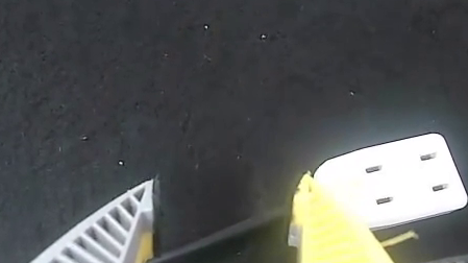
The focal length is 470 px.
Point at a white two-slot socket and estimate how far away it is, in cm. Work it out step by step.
Location: (398, 182)
Edges: (381, 145), (399, 223)
Size in the image = √((399 - 381)² + (223 - 145)²) = 80 px
Physical size ≈ 2.9 cm
Distance from the camera = focal length · physical size / size in the image = 470 · 2.9 / 80 = 17.0 cm
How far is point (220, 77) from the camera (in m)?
0.207
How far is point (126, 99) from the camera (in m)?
0.201
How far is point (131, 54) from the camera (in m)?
0.211
